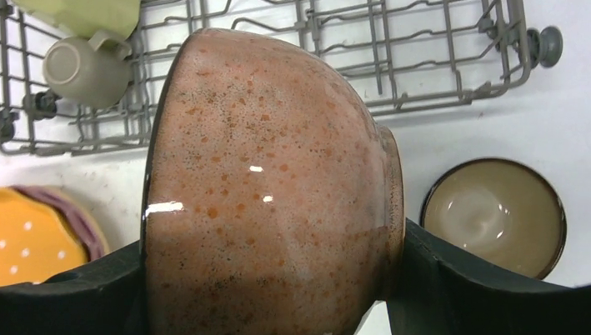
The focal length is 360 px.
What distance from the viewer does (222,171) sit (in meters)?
0.081

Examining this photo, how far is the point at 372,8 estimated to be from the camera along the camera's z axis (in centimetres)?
35.5

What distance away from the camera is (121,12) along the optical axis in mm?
360

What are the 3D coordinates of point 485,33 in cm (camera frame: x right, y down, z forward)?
(18.1, -12.7, 33.8)

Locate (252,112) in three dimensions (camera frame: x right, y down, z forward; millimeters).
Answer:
(-10, -13, 86)

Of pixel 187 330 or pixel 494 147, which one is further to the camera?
pixel 494 147

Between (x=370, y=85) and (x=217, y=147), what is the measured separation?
29.9cm

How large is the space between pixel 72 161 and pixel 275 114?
16.03 inches

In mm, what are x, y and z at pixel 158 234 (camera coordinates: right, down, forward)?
(-29, 14, 77)

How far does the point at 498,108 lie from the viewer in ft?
1.115

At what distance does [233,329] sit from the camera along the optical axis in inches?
3.19

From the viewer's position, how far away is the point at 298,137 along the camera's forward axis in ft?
0.285

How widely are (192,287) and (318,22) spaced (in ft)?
1.104

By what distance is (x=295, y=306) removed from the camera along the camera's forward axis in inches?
3.26

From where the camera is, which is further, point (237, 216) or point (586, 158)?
point (586, 158)

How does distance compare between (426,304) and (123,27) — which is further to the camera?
(123,27)

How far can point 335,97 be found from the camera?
9.8 cm

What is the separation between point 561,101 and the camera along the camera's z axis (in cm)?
33.0

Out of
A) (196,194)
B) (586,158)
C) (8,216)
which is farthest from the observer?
(8,216)

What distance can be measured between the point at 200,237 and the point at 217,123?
0.026 meters

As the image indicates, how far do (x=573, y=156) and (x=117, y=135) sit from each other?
462 mm

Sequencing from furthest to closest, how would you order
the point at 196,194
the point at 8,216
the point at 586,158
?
1. the point at 8,216
2. the point at 586,158
3. the point at 196,194

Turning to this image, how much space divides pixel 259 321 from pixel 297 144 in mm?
41
